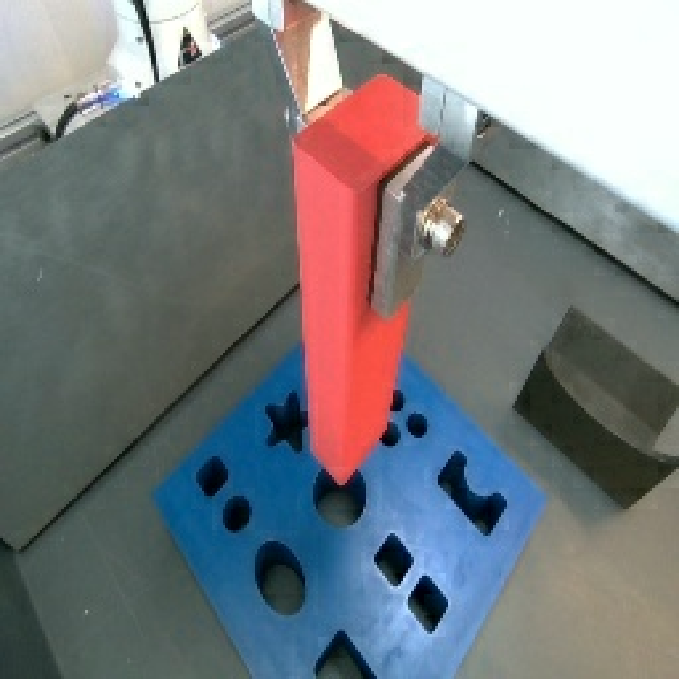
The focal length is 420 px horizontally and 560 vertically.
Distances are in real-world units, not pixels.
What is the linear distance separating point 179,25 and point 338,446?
48.6 centimetres

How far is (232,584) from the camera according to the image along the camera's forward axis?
0.30 metres

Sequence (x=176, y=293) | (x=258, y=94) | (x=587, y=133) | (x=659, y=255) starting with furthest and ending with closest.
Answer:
1. (x=659, y=255)
2. (x=258, y=94)
3. (x=176, y=293)
4. (x=587, y=133)

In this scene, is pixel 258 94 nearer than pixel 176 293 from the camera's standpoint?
No

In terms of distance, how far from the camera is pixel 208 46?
1.817ft

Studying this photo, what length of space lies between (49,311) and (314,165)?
0.33 metres

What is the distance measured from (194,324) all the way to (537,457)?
35.6 cm

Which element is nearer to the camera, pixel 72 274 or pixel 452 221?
pixel 452 221

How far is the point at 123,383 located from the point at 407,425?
267 mm

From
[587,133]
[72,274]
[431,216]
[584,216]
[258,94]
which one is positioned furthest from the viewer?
[584,216]

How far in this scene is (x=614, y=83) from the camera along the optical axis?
63 millimetres

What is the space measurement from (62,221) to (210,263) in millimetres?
134

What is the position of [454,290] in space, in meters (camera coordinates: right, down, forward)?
(0.149, -0.047, 0.501)

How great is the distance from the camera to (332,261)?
0.438ft

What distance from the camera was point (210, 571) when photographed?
0.31 metres

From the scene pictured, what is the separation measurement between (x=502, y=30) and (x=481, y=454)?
1.041ft

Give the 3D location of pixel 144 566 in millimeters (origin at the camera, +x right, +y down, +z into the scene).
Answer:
(-161, 145, 355)

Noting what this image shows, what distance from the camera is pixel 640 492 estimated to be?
14.02 inches

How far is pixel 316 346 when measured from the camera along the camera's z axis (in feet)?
0.56

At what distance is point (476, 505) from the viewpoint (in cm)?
34.5

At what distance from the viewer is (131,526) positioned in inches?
14.59

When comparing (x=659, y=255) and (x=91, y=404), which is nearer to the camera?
(x=91, y=404)

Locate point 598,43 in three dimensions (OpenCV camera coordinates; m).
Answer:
(0.040, -0.034, 0.062)
